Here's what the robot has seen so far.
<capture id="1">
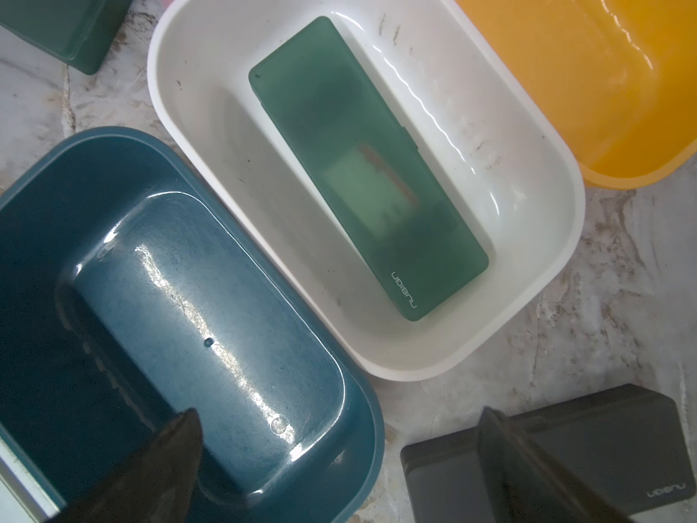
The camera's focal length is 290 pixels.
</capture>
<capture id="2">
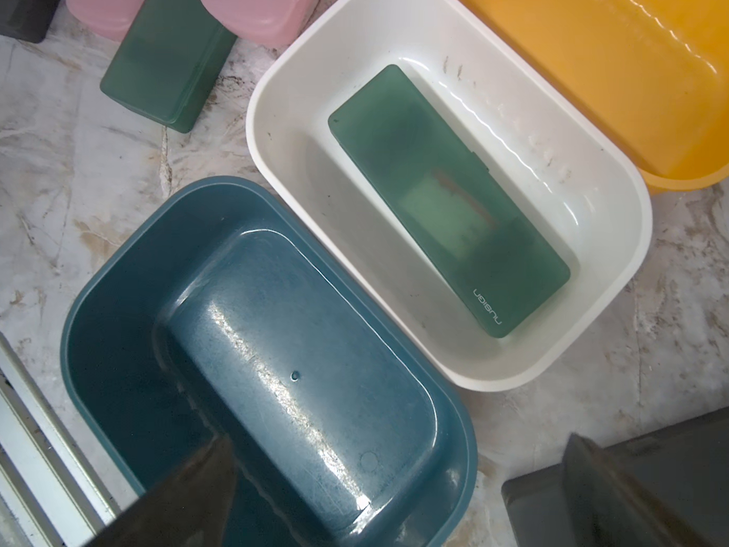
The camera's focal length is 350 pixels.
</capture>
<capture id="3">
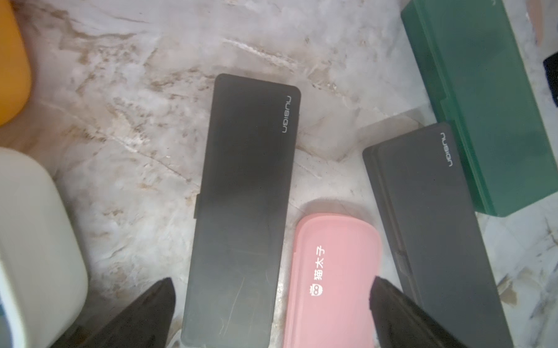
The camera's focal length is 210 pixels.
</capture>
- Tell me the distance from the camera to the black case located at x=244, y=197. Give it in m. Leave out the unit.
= 0.162
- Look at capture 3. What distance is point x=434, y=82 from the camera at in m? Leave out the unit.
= 0.191
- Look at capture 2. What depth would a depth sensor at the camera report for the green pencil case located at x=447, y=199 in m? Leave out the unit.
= 0.249
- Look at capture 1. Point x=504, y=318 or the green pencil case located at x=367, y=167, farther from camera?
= green pencil case located at x=367, y=167
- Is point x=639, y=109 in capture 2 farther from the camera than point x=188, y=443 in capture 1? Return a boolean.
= True
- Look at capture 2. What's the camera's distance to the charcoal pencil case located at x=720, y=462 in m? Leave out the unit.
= 0.206
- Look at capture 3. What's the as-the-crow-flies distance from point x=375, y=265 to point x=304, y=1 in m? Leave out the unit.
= 0.229
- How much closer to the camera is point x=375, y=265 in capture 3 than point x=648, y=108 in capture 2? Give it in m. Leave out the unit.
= 0.068
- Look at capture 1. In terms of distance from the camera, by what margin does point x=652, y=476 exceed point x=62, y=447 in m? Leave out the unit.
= 0.046
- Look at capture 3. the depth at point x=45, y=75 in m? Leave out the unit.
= 0.164
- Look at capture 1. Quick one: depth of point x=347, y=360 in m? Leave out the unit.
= 0.159
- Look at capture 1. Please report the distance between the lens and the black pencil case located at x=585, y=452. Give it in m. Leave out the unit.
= 0.209
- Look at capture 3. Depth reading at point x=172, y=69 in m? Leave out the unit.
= 0.176
